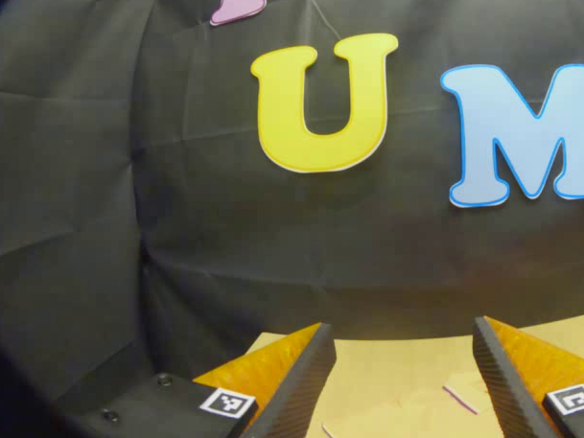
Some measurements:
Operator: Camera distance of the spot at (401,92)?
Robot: About 22.7in from the camera.
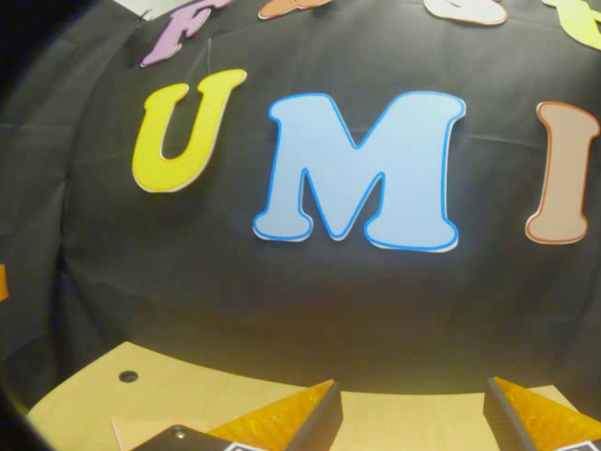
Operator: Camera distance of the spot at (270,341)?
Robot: About 22.1in from the camera.
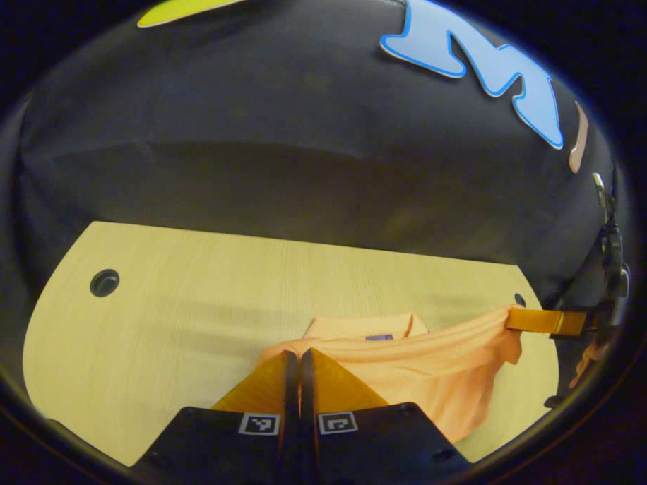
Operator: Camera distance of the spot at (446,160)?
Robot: About 11.7in from the camera.
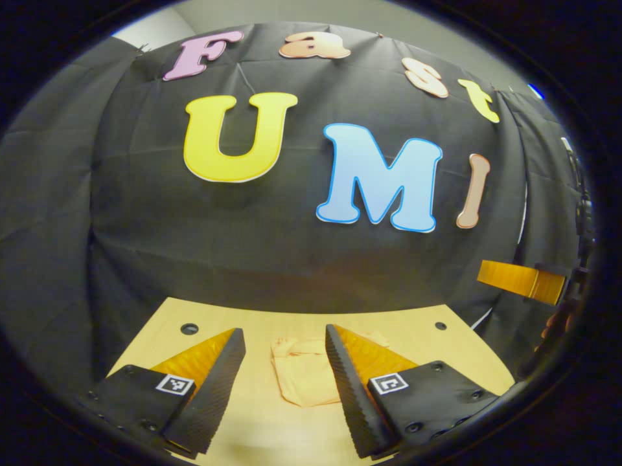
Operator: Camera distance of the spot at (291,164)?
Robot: About 24.7in from the camera.
